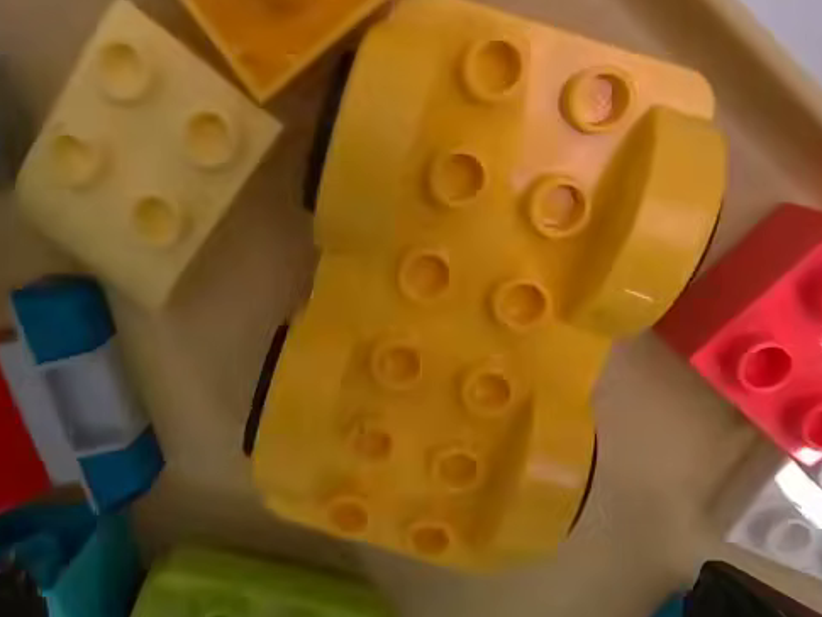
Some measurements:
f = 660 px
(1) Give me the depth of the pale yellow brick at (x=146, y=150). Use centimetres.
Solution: It's about 10.7 centimetres away.
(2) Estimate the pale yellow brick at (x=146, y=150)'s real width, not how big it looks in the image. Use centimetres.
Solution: It's about 3.3 centimetres across.
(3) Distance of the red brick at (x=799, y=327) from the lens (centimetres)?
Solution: The red brick at (x=799, y=327) sits about 10.7 centimetres away.
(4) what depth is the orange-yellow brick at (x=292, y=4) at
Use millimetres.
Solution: The orange-yellow brick at (x=292, y=4) sits about 96 millimetres away.
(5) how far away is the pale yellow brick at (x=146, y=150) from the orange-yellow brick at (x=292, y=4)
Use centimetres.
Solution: About 3.3 centimetres, straight-line.
